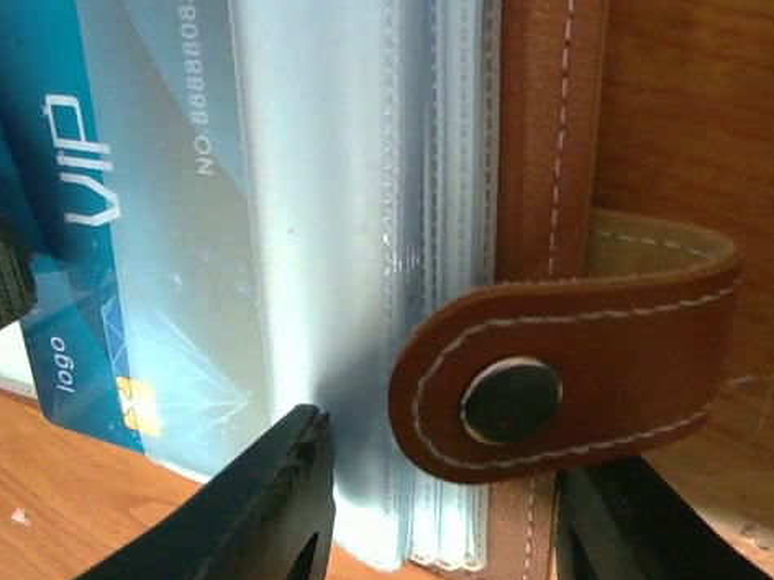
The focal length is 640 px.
Query: If this photo were mirrored horizontally, on which side of the gripper would the blue card seen at (35, 154) appear, right or left?
Result: Right.
Query: If horizontal pixel positions are counted from the image's right edge, is the blue card seen at (35, 154)'s value smaller or larger than the gripper's?
Result: Larger.
Query: Which way does the holder seen at (551, 72) travel if it's shoved outward, away from the photo's middle, right or left?
Result: Right.
